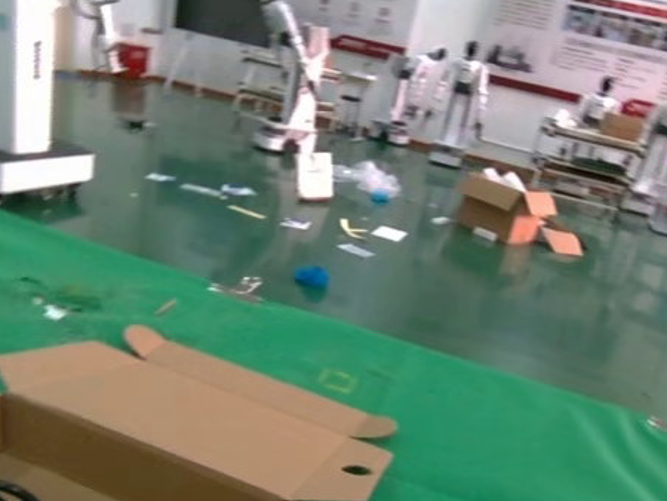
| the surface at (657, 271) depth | 4.40m |
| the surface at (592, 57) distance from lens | 5.92m |
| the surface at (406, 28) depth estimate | 6.37m |
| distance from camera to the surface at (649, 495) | 0.54m |
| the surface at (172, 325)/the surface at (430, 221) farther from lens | the surface at (430, 221) |
